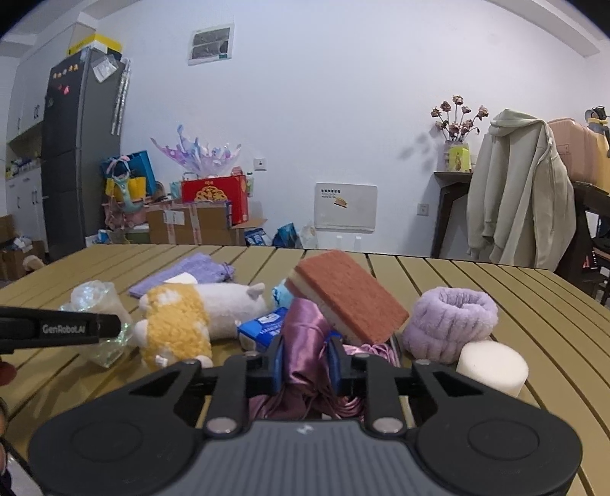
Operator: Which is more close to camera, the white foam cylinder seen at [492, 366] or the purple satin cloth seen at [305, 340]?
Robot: the purple satin cloth
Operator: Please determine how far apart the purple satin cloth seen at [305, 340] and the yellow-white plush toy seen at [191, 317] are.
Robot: 12cm
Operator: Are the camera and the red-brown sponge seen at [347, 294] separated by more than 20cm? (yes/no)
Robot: yes
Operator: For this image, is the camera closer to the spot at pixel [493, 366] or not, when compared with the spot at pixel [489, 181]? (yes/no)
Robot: yes
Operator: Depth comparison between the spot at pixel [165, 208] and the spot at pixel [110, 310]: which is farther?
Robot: the spot at pixel [165, 208]
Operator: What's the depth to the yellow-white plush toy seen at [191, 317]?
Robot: 21cm
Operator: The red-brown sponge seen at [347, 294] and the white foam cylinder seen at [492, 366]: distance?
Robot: 14cm
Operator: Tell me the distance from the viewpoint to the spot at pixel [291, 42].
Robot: 157cm
